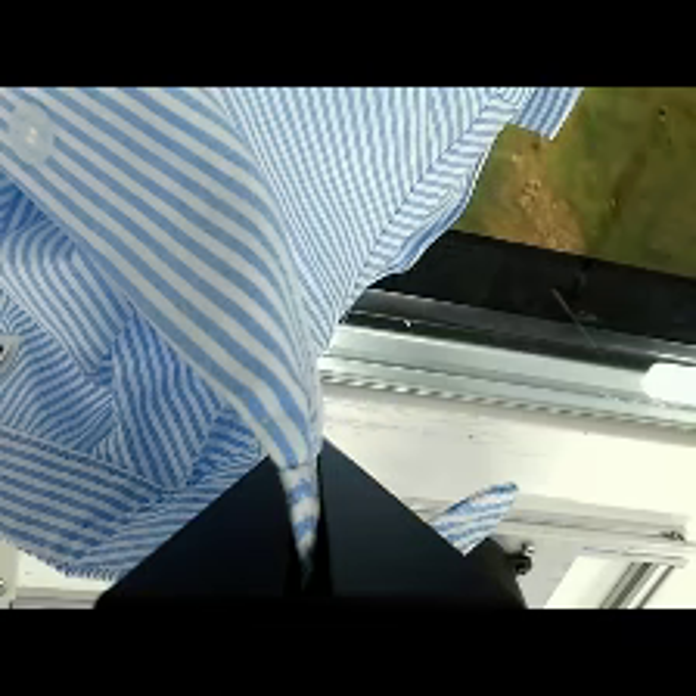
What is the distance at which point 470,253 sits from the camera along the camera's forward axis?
0.376 metres

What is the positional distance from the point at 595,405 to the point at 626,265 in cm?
9.5

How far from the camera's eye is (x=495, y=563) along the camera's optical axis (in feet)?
1.634

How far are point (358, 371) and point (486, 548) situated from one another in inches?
6.88

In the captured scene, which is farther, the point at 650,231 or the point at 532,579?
the point at 532,579

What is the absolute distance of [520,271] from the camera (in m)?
0.386

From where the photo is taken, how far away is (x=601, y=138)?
1.131 feet

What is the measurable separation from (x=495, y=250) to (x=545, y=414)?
0.122 meters

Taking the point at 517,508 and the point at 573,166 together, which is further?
the point at 517,508

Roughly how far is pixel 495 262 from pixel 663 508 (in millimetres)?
246

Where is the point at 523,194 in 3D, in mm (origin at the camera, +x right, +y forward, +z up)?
(111, 358, 96)

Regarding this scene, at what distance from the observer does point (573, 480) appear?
0.478m

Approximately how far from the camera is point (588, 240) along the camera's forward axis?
1.237 ft

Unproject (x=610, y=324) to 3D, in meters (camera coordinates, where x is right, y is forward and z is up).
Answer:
(0.178, 0.411, 0.035)

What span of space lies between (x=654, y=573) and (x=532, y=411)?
8.10 inches

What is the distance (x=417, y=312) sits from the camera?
1.294 ft

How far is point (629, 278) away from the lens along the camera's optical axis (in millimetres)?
394

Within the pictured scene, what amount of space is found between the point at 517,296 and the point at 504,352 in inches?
1.43

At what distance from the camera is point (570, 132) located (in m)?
0.342

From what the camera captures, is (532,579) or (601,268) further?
(532,579)

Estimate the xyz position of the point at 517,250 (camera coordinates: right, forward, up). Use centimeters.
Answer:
(11.5, 37.9, 7.2)
